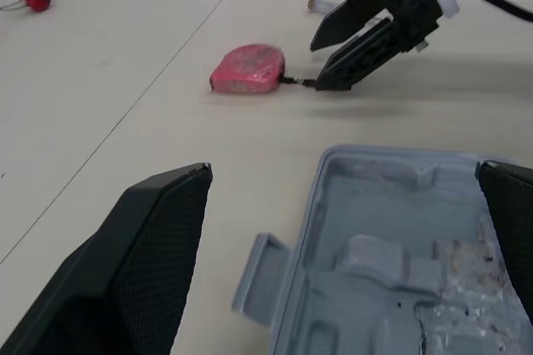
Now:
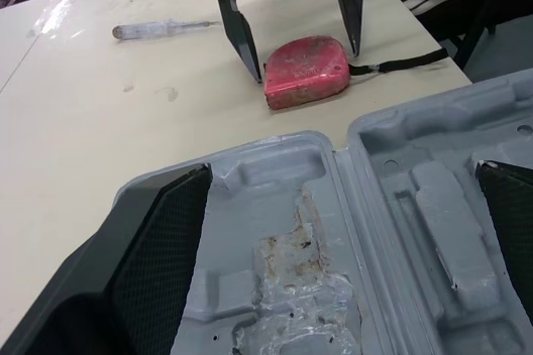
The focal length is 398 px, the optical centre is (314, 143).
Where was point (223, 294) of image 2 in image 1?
[414, 273]
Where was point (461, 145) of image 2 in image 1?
out of view
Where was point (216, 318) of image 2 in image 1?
[401, 289]
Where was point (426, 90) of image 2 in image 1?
out of view
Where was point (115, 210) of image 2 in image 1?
on the gripper
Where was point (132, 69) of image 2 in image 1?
hidden
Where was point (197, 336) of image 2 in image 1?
[382, 297]
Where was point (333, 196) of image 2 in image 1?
hidden
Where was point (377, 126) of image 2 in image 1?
out of view
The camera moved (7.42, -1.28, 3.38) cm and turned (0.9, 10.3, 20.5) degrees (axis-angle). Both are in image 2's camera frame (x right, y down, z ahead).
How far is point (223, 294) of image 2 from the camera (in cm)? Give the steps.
Same point in image 1: (414, 273)
Lens distortion: small
Without the rotation = (414, 273) rotated by (-0.9, -10.3, -20.5) degrees = (381, 245)
Parallax in x = 381 - 223 = 158 px
Pixels from centre = 381 - 314 = 67 px
Depth = (focal length · move right - pixels from centre · move ahead) / parallax = (398 · 7.42 - 67 · 3.38) / 158 = (2953.16 - 226.46) / 158 = 2726.7 / 158 = 17.3 cm
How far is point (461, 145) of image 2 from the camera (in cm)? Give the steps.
Same point in image 1: out of view, so can't triangulate
Estimated depth ≈ 21.6 cm
